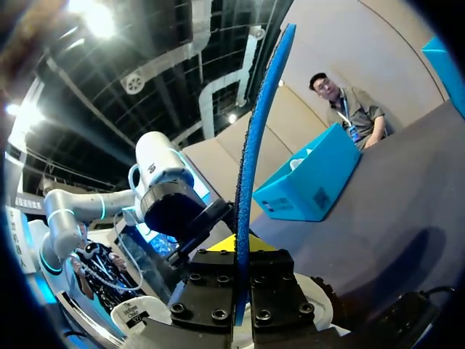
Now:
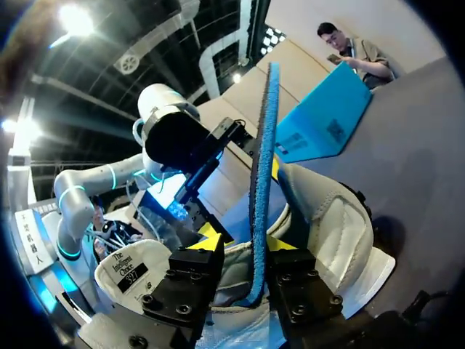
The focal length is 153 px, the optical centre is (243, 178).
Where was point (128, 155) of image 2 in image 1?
[118, 177]
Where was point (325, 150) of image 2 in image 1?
[309, 215]
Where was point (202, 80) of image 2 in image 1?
[199, 116]
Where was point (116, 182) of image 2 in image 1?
[105, 213]
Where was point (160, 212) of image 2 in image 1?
[142, 244]
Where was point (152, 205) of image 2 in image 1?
[135, 235]
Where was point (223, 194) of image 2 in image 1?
hidden
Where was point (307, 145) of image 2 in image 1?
[293, 208]
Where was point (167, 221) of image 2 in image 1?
[148, 253]
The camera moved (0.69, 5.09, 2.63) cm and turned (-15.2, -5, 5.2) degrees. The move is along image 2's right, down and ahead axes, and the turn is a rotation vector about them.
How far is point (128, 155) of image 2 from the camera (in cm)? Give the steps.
In image 1: (118, 177)
Lens distortion: too large to triangulate
Depth by eye ≈ 434.7 cm
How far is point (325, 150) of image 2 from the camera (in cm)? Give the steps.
In image 1: (309, 215)
Lens distortion: too large to triangulate
Depth by eye ≈ 32.1 cm
